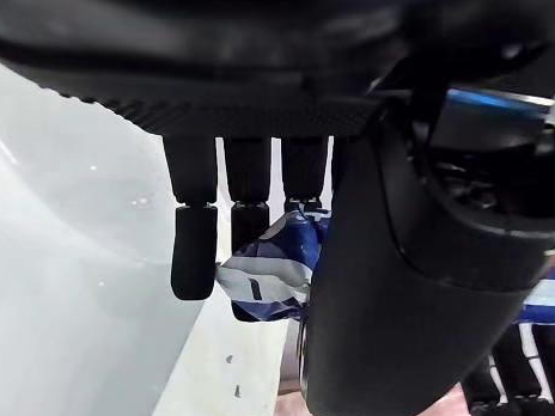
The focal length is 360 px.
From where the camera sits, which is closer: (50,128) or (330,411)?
(330,411)

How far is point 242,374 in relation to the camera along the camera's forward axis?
401mm

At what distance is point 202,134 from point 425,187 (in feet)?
0.181

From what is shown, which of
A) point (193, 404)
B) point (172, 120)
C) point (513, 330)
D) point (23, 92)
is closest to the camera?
point (172, 120)

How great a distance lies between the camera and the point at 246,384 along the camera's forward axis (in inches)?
15.73

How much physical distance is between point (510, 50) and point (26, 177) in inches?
17.43

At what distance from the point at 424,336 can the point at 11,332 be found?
38.1 centimetres

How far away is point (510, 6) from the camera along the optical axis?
0.137ft

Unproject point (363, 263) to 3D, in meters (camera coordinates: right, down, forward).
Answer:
(0.014, 0.009, 0.059)

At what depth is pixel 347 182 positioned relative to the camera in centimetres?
6.3

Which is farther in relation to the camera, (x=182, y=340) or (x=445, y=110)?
(x=182, y=340)

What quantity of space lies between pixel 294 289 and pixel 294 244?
0.046 feet

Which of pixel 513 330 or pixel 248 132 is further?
pixel 513 330

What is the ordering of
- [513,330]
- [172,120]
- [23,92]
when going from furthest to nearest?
1. [23,92]
2. [513,330]
3. [172,120]

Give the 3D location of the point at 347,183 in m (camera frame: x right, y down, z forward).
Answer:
(0.012, -0.004, 0.063)

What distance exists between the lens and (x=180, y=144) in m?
0.131

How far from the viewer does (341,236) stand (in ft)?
0.209

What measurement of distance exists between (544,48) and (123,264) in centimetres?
43.8

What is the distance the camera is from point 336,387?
7.8cm

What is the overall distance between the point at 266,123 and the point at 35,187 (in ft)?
1.307

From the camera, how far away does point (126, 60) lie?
52 mm

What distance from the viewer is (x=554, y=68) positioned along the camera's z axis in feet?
0.166

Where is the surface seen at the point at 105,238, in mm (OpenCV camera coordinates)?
(-189, 35, 415)
